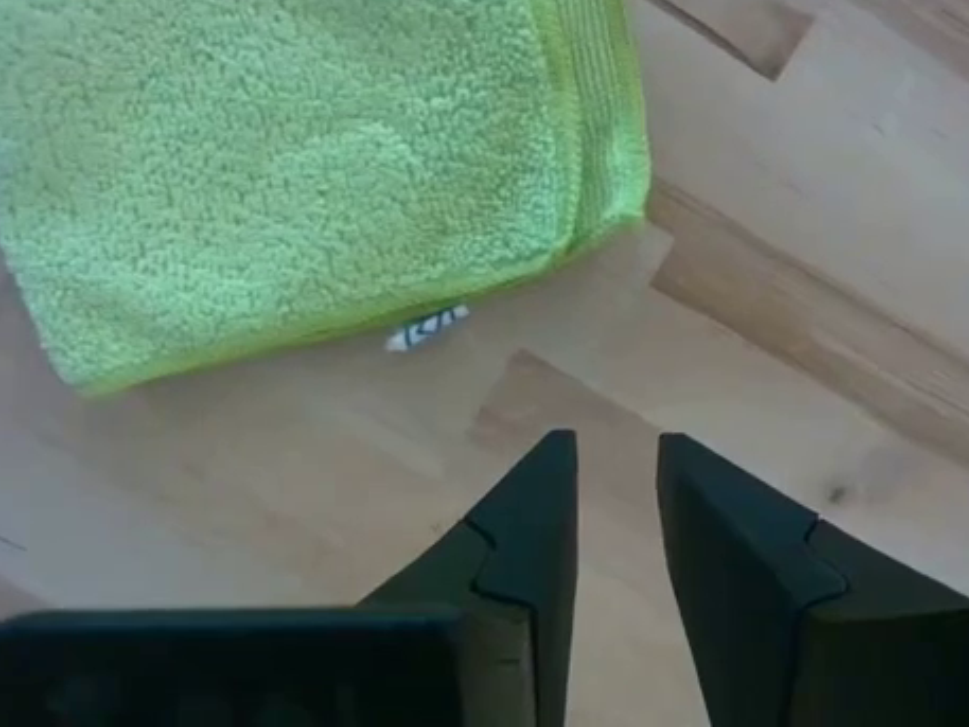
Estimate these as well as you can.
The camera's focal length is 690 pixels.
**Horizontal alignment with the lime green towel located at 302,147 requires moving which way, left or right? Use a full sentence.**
To center on the lime green towel located at 302,147, the arm must translate left.

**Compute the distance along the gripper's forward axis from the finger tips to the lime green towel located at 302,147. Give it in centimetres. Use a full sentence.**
Moving straight along its axis, the tool tip reaches the level of the lime green towel located at 302,147 after 7.2 cm.

